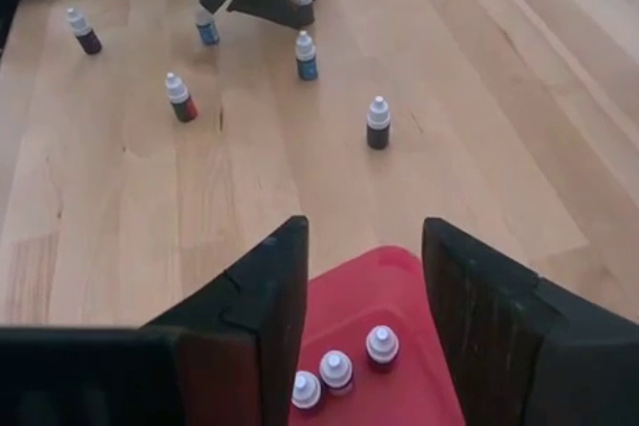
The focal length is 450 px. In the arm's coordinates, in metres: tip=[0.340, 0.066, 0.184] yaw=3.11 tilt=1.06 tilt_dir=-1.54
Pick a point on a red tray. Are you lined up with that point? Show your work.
Red tray: pixel (369, 294)
Where the gripper would land if it went straight down: (377, 422)
Gap right in the image ≈ 0.000 m
Gap up in the image ≈ 0.065 m
Image right, in the arm's axes = (cos(yaw), sin(yaw)) = (cos(3.11), sin(3.11)) = (-1.000, 0.032)
Image up, in the arm's axes = (-sin(yaw), cos(yaw)) = (-0.032, -1.000)
Move = gap right × image right + gap up × image up = 0.000 × (-1.000, 0.032) + 0.065 × (-0.032, -1.000) = (-0.002, -0.065) m
Target = tip + move = (0.340, 0.066) + (-0.002, -0.065) = (0.338, 0.001) m
Distance to move = √((-0.002)² + (-0.065)²) = 0.065 m
Lined up (within 0.02 m)? 0.065 ≥ 0.02, so no
